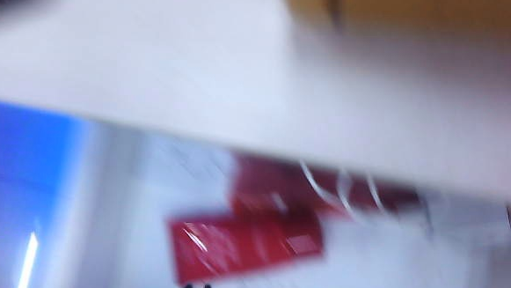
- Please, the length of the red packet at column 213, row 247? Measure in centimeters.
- 11.7 centimeters
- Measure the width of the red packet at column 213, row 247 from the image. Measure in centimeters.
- 3.9 centimeters
